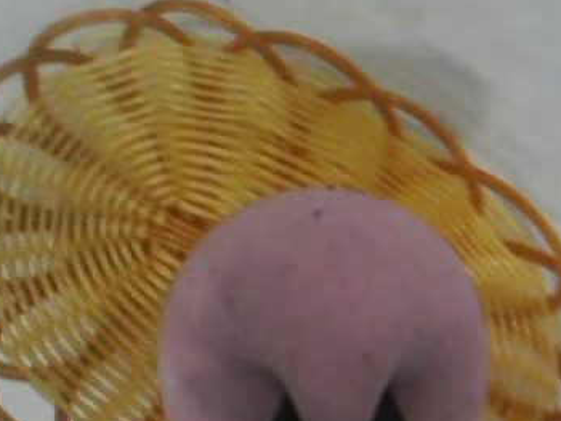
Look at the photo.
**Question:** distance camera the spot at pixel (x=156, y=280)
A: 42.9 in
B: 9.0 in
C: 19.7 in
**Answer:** B

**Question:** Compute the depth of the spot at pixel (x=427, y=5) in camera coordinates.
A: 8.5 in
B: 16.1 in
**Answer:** A

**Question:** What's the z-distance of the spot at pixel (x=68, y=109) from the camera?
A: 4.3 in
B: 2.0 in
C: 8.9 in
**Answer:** C

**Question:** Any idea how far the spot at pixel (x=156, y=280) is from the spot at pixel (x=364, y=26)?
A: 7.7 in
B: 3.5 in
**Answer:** B

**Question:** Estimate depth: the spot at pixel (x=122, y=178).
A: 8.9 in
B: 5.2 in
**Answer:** A

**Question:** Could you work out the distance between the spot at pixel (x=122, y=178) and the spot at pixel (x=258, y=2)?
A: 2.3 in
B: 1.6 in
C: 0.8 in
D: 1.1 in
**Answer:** A

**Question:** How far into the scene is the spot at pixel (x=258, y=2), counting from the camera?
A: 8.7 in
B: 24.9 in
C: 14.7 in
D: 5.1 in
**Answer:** A

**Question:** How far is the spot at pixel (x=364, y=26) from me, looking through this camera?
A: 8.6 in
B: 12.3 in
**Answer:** A

